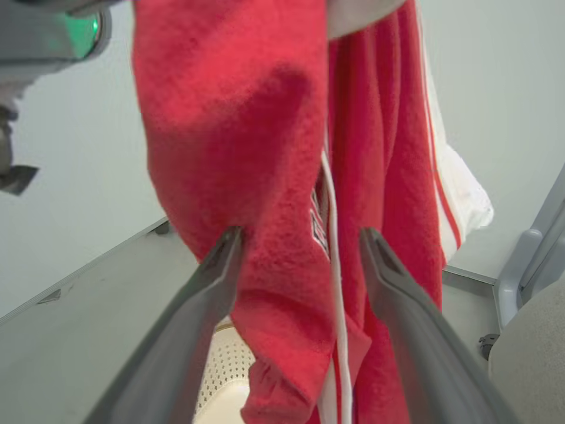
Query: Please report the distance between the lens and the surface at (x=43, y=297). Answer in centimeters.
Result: About 62.9 cm.
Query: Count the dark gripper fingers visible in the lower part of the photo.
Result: There are two dark gripper fingers.
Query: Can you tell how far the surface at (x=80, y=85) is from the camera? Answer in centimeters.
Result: About 56.7 cm.
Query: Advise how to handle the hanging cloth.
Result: Grip it firmly and lift slowly to avoid snagging.
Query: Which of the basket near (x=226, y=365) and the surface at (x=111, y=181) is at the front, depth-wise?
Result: The basket near (x=226, y=365).
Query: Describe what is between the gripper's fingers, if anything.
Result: Red fabric with white trim is between the gripper's fingers.
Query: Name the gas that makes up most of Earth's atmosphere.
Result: Nitrogen
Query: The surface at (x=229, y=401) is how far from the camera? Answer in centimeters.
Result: About 49.2 cm.
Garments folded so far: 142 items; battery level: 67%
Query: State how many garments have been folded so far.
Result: 142 items
